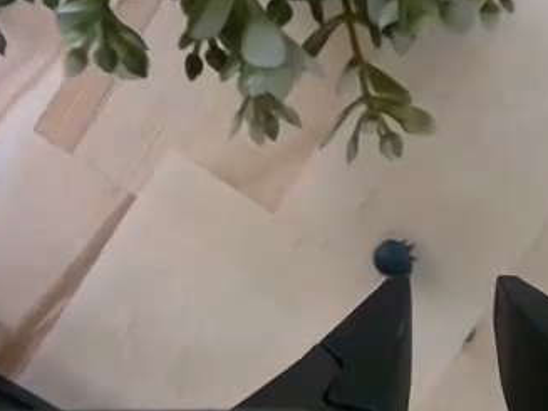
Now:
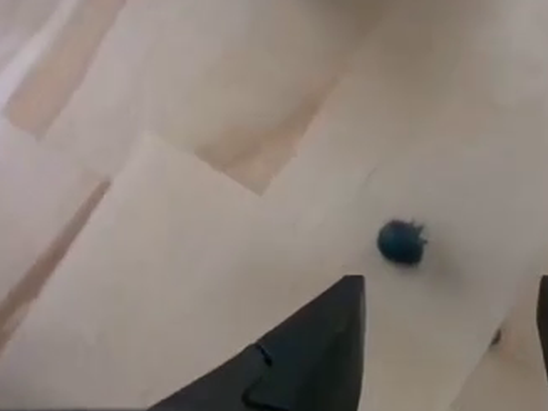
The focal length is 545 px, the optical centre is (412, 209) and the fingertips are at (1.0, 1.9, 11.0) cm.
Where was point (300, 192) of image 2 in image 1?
[307, 211]
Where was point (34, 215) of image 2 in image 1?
[68, 222]
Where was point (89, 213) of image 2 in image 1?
[117, 223]
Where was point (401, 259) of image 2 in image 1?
[393, 272]
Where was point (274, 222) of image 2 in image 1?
[283, 236]
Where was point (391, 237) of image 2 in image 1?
[385, 254]
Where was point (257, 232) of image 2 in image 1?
[269, 244]
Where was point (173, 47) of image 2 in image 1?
[190, 77]
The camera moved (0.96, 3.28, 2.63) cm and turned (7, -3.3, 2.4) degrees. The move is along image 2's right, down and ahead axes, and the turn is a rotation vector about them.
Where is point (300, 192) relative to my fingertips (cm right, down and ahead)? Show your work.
Match in image 1: (307, 211)
Lens distortion: small
With the camera's turn undone = (307, 211) rotated by (-7, 3.3, -2.4) degrees = (340, 281)
Disparity in y = 281 − 192 = 89 px
Pixels from centre = 281 − 209 = 72 px
Depth = (focal length × move down − pixels from centre × move ahead) / disparity = (545 × 3.28 − 72 × 2.63) / 89 = (1787.6 − 189.36) / 89 = 1598.24 / 89 = 18.0 cm
Right of the camera = (x − centre x) × depth / focal length = (300 − 412) × 18.0 / 545 = -3.7 cm
Down from the camera = (y − centre y) × depth / focal length = (192 − 209) × 18.0 / 545 = -0.6 cm
Offset = (right, down, depth) − fingertips = (-3.7, -0.6, 18.0) − (1.0, 1.9, 11.0) = (-4.7, -2.5, 7.0) cm
Between the fingers? no
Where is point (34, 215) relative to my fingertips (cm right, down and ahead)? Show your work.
Match in image 1: (68, 222)
Lens distortion: small
With the camera's turn undone = (68, 222) rotated by (-7, 3.3, -2.4) degrees = (109, 301)
Disparity in y = 301 − 215 = 86 px
Pixels from centre = 301 − 209 = 92 px
Depth = (focal length × move down − pixels from centre × move ahead) / disparity = (545 × 3.28 − 92 × 2.63) / 86 = (1787.6 − 241.96) / 86 = 1545.64 / 86 = 18.0 cm
Right of the camera ≈ -12.7 cm
Down from the camera ≈ 0.2 cm
Offset = (right, down, depth) − fingertips = (-12.7, 0.2, 18.0) − (1.0, 1.9, 11.0) = (-13.7, -1.7, 7.0) cm
Between the fingers? no
